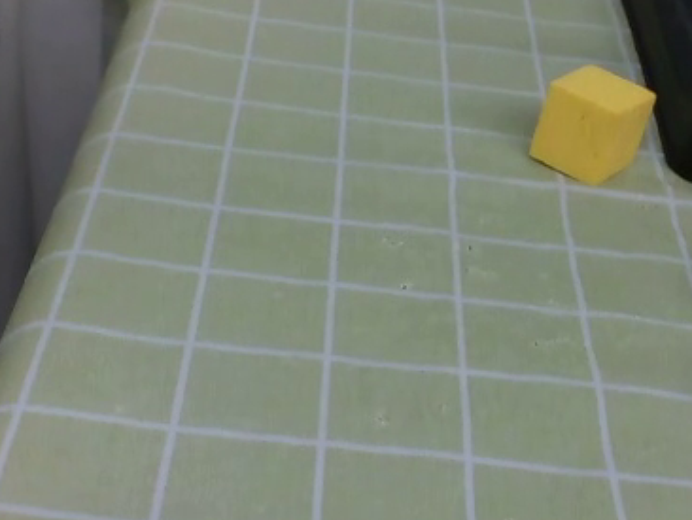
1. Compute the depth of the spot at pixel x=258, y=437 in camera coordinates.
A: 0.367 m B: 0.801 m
A
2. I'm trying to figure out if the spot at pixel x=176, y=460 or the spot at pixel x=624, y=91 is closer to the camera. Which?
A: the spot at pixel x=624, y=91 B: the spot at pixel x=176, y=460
B
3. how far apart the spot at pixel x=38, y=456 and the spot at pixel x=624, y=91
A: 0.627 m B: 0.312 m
B
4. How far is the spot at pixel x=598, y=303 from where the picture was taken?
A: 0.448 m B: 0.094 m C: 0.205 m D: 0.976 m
A
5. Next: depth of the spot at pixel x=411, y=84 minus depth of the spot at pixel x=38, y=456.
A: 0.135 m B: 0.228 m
B
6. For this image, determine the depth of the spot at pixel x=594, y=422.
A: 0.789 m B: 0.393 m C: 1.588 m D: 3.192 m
B
